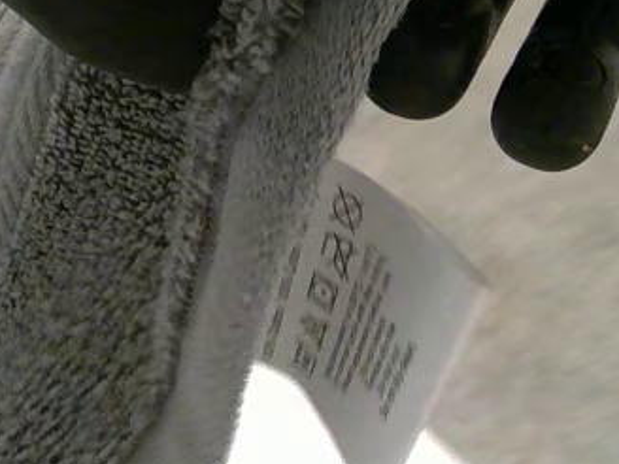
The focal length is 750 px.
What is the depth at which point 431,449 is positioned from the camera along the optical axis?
708 millimetres

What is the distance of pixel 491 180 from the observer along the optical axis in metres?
0.67

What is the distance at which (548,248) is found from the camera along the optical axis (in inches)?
26.05

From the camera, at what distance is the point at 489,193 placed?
0.67 m

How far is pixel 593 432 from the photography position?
0.68 meters

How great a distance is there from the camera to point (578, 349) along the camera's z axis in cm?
66.8

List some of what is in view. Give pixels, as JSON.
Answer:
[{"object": "towel", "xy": [0, 287]}, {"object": "white care label", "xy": [367, 323]}]

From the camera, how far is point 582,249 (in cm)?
65.2
